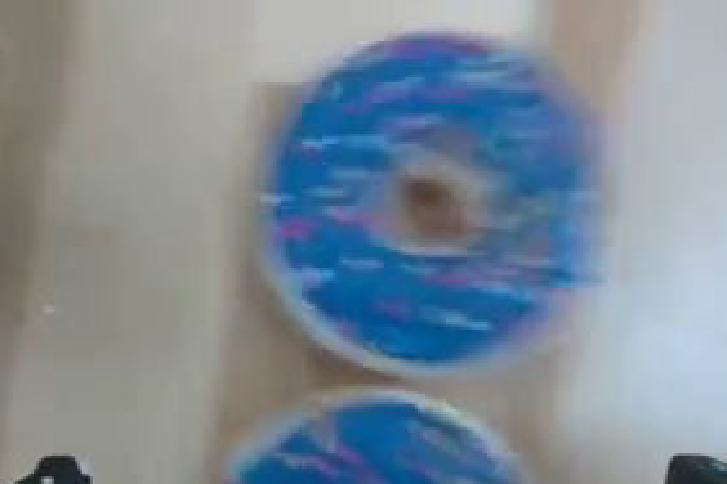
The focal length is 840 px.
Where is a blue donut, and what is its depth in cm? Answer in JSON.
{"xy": [447, 96], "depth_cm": 11.4}
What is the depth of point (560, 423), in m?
0.127
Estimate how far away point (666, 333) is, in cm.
12.7
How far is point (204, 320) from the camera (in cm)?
12.9
